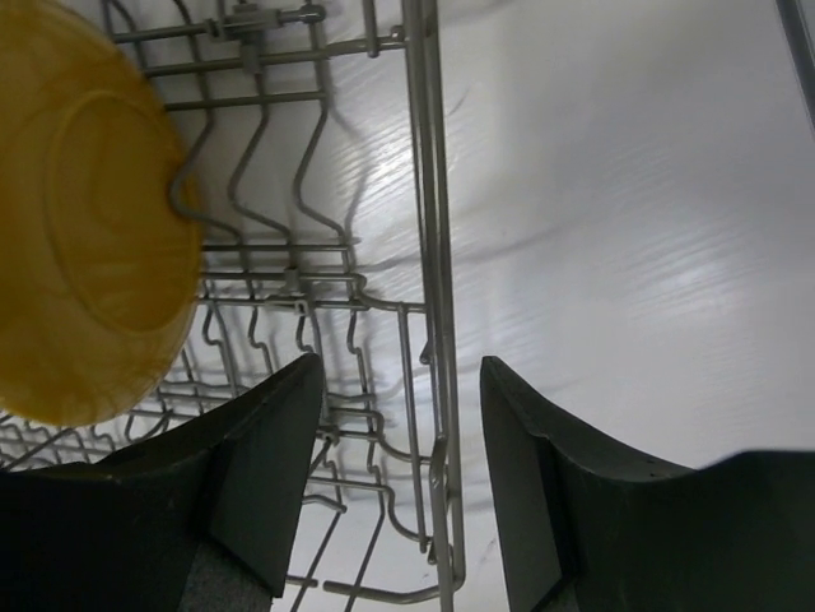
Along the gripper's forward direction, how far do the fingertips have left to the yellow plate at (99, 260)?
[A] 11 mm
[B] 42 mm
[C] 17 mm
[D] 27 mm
[B] 42 mm
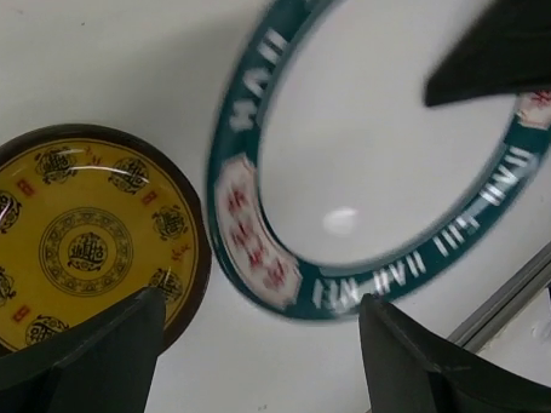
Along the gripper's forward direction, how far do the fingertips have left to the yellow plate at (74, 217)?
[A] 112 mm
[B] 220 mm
[A] 112 mm
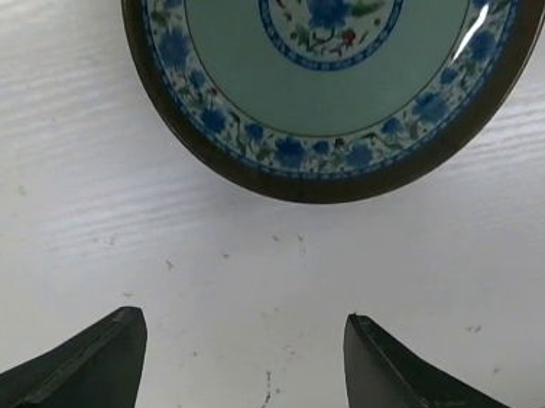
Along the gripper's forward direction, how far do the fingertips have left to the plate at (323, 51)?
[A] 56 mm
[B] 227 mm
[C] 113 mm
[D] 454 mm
[C] 113 mm
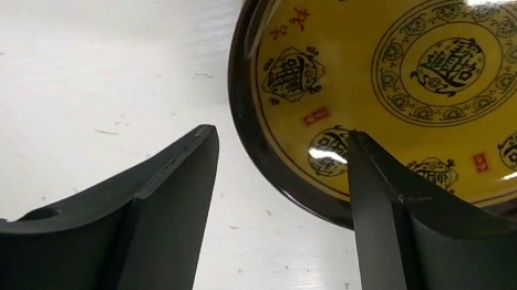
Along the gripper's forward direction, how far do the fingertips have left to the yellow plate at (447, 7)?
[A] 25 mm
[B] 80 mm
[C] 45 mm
[A] 25 mm
